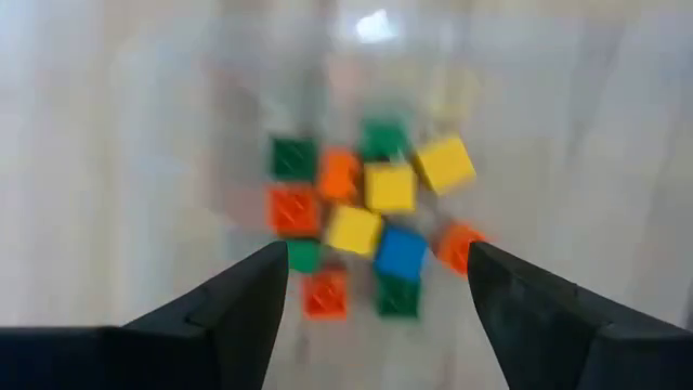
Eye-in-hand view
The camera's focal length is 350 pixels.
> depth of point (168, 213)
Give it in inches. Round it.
11 in
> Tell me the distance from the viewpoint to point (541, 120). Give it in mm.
263 mm
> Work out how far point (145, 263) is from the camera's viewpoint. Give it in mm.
274 mm
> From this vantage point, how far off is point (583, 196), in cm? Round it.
27 cm
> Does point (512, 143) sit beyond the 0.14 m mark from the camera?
yes
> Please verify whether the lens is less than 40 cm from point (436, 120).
yes
